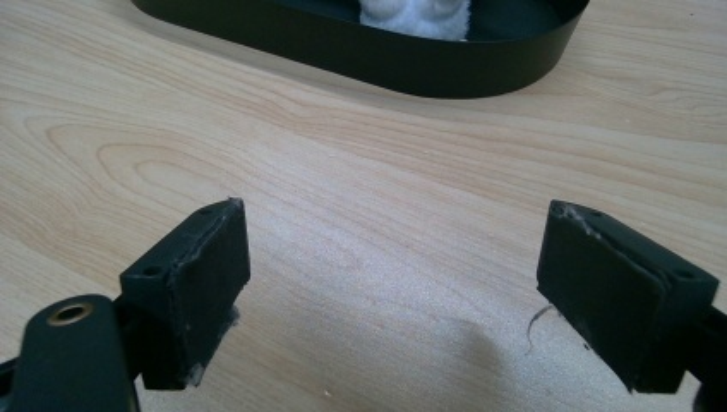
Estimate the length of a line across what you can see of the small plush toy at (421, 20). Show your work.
Actual span ≈ 5.0 cm
Edge pixels: (360, 20), (468, 20)
Apparent span = 468 - 360 = 108 px
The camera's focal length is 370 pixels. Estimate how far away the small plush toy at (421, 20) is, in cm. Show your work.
Distance from the camera = focal length · actual span / apparent span = 370 · 5.0 / 108 = 17.1 cm
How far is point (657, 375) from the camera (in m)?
0.066
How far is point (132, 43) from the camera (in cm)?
20.7
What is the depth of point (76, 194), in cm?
14.5
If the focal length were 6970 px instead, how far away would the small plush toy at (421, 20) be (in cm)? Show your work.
Distance from the camera = focal length · actual span / apparent span = 6970 · 5.0 / 108 = 322.7 cm
